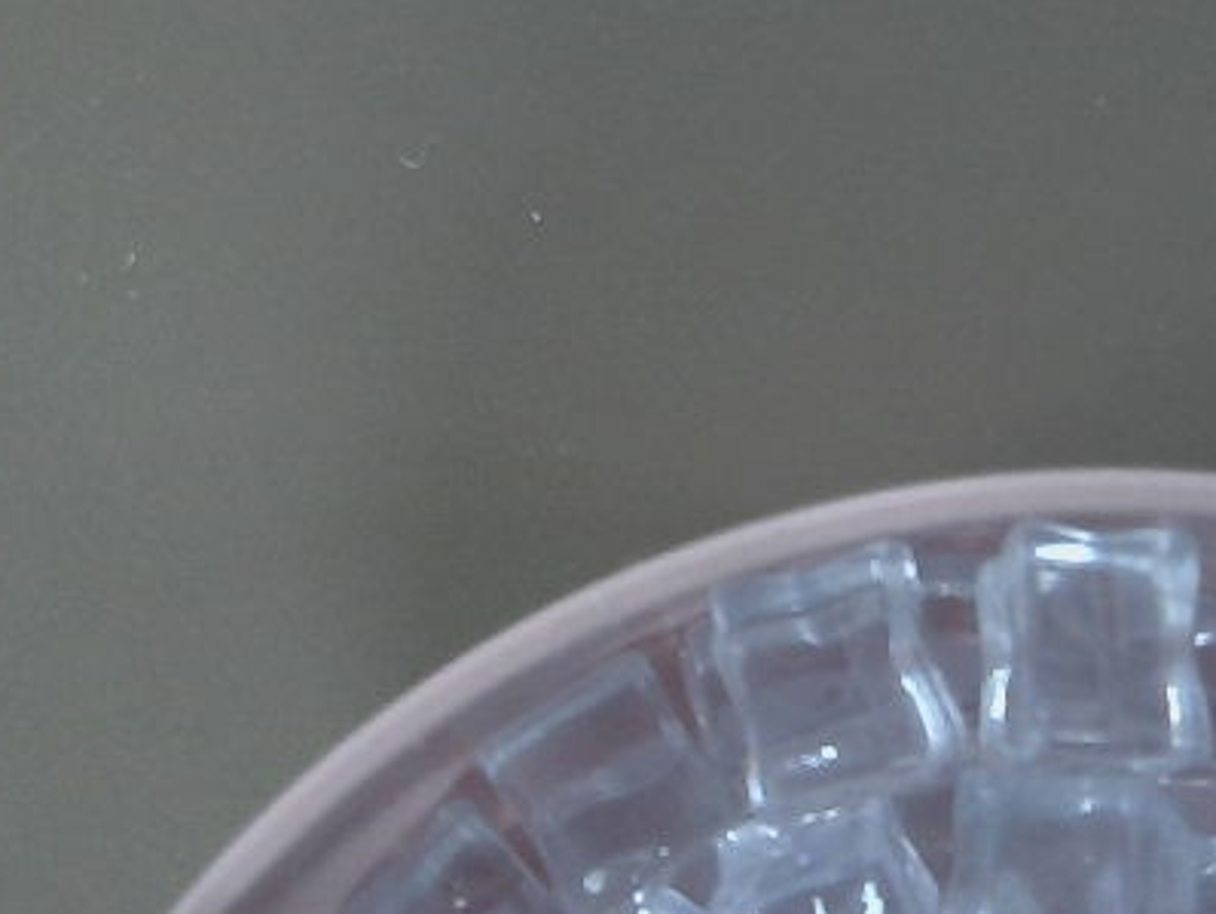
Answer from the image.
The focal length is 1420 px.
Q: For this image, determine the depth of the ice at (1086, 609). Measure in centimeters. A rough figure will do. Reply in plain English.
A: Measured from the camera, the ice at (1086, 609) is 16 cm away.
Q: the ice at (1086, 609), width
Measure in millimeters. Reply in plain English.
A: A grasp on the ice at (1086, 609) requires a jaw opening of about 23 mm.
